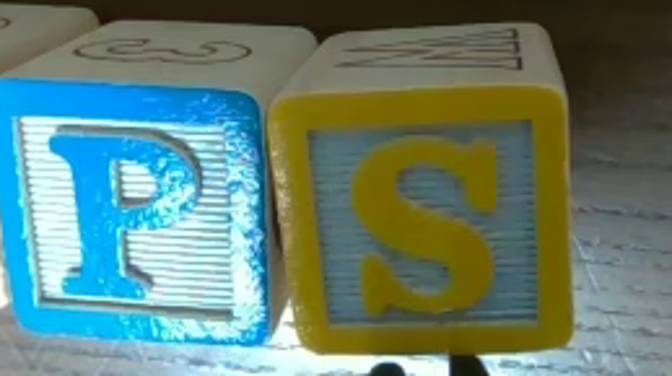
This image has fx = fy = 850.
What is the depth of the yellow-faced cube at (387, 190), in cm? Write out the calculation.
True size ~ 2.9 cm
Opposite edges: (277, 194), (565, 186)
Size in pixels = sqrt((565 - 277)**2 + (194 - 186)**2) = 288 px
Distance from the camera = focal length * true size / size in pixels = 850 * 2.9 / 288 = 8.6 cm
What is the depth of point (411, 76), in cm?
8.7
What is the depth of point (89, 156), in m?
0.087
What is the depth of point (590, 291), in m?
0.119
